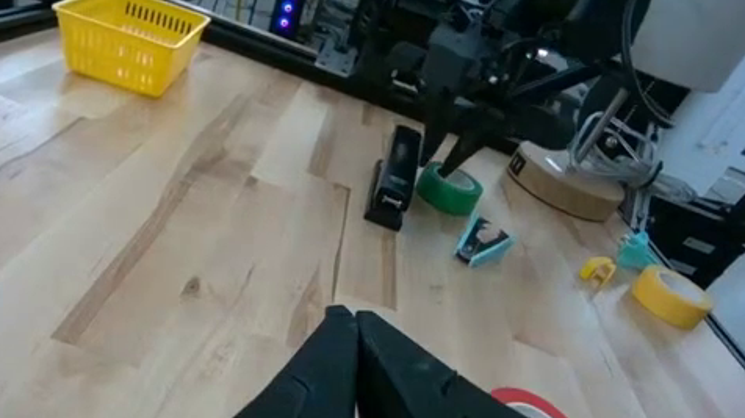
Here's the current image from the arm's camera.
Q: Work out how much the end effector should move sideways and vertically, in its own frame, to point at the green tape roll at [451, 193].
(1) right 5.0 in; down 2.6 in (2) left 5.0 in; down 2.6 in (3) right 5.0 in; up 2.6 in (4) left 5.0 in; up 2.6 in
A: 1
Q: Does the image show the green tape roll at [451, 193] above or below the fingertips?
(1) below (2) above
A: 2
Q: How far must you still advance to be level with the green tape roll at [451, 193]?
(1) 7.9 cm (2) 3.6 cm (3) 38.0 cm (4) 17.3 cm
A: 3
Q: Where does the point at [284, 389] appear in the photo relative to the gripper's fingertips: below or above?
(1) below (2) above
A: 1
